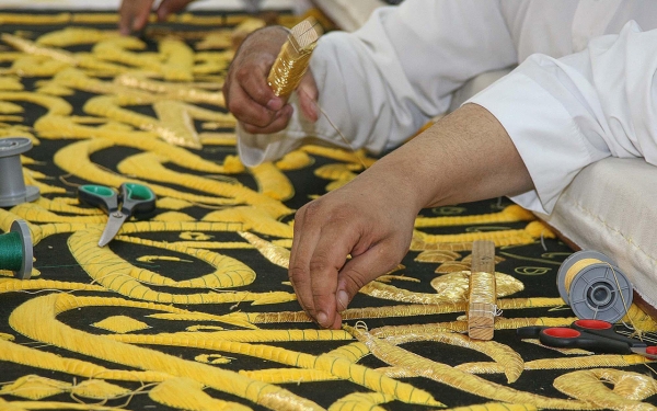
[request] Estimate the depth separation of pixel [326, 54] relative to the spool of gold thread @ [482, 292]. Answer in m.
[reply] 0.4 m
[request] Guess how far the scissors @ [112, 202] is from the lens. Answer in m.
[reply] 1.5 m
[request] Is pixel [66, 174] nearer to the camera than pixel [218, 292], or the other way round?
[reply] pixel [218, 292]
[request] Estimate the distance between the camera and the yellow thread spool @ [294, 59]. Answer in m.
[reply] 1.4 m
[request] For the log: distance between the yellow thread spool @ [294, 59] and the scissors @ [112, 202] (m)?
[reply] 0.3 m
[request] How far is pixel [218, 292] from pixel [326, 54] (m)?
[reply] 0.5 m
[request] please estimate depth for pixel [60, 264]
Answer in m.
[reply] 1.4 m
